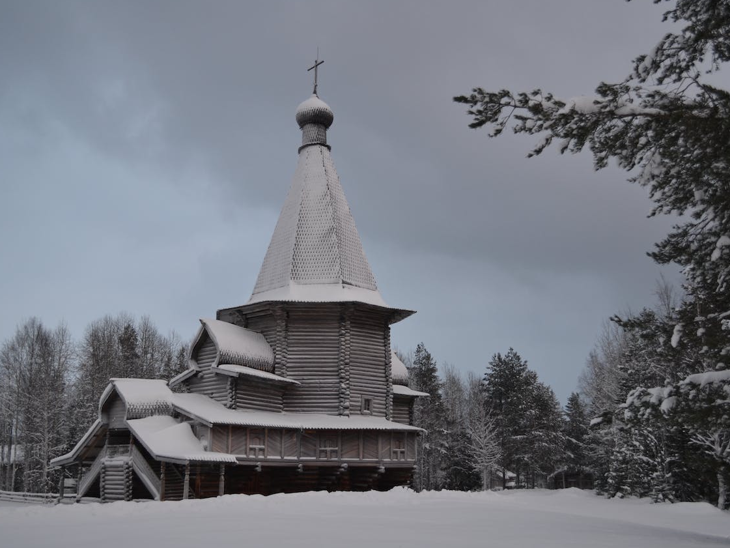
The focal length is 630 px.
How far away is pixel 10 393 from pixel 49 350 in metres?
4.11

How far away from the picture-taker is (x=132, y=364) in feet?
154

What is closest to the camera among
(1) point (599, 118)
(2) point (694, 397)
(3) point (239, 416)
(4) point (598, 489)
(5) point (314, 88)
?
(1) point (599, 118)

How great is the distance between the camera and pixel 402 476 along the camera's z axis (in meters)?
28.2

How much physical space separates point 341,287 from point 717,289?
18.9 m

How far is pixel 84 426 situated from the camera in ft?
132

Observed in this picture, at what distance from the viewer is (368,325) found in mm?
29023

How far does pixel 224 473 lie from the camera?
23.4 m

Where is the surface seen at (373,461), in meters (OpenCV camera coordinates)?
(0.34, 7.79, 26.04)

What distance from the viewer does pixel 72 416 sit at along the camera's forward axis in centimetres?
4250

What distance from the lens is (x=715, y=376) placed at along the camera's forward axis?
10594 mm

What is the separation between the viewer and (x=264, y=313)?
94.0 feet

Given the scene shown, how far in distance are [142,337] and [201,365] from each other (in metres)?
29.8

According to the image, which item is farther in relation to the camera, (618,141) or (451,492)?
(451,492)

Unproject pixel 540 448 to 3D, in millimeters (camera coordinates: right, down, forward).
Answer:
(12648, 12628, 45787)

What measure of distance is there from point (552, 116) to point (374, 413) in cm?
2127

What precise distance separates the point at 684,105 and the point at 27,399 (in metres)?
42.0

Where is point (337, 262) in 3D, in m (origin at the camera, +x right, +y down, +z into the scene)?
(-1.29, -0.52, 29.22)

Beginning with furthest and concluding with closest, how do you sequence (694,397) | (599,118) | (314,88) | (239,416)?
(314,88), (239,416), (694,397), (599,118)

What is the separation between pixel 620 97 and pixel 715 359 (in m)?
5.22

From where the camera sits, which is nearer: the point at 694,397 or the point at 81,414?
the point at 694,397

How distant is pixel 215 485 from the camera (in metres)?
24.8

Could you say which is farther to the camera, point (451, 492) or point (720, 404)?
point (451, 492)
